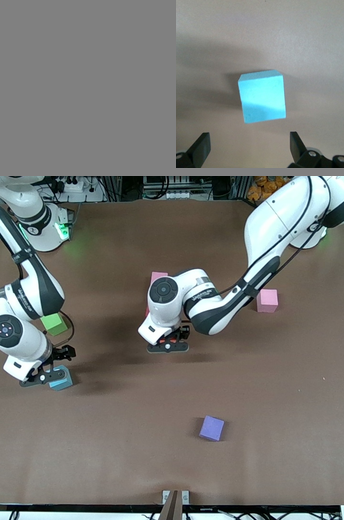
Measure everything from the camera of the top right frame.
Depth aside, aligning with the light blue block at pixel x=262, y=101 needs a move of 15 millimetres right and 36 millimetres up.
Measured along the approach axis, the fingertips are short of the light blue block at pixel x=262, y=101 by 15 millimetres.
